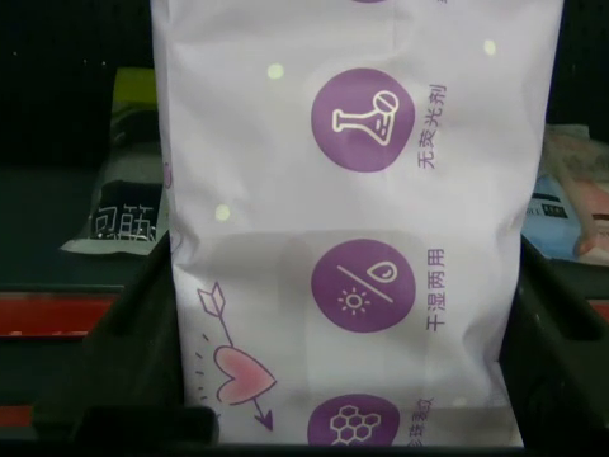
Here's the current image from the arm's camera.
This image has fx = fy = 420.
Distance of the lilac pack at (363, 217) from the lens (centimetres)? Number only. 8.2
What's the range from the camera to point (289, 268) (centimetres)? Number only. 8.4
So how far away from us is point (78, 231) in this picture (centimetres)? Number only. 38.0
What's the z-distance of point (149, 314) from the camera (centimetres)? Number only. 8.5
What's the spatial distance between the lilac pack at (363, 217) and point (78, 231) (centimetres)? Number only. 36.9
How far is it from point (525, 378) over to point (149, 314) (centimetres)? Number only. 7.9
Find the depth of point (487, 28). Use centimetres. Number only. 8.0
